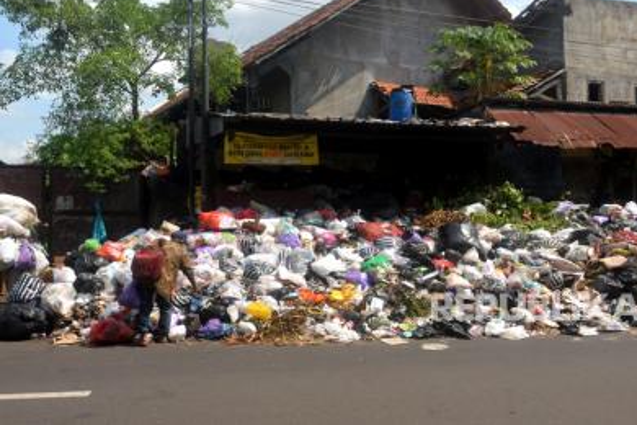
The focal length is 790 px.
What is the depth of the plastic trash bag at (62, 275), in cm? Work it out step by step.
Opposite edges: (51, 275), (76, 275)
True span ≈ 34.2 cm
Apparent span = 76 − 51 = 25 px
Depth = focal length × true span / apparent span = 790 × 34.2 / 25 = 1080.7 cm
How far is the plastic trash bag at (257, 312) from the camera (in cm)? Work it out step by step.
Opposite edges: (244, 311), (274, 311)
True span ≈ 36.4 cm
Apparent span = 274 − 244 = 30 px
Depth = focal length × true span / apparent span = 790 × 36.4 / 30 = 958.5 cm
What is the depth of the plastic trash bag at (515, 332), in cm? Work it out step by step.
Opposite edges: (500, 336), (529, 334)
True span ≈ 36.6 cm
Apparent span = √((529 − 500)² + (336 − 334)²) = 29 px
Depth = focal length × true span / apparent span = 790 × 36.6 / 29 = 997.0 cm
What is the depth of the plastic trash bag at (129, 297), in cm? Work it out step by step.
Opposite edges: (131, 282), (131, 309)
True span ≈ 32.1 cm
Apparent span = 309 − 282 = 27 px
Depth = focal length × true span / apparent span = 790 × 32.1 / 27 = 939.2 cm
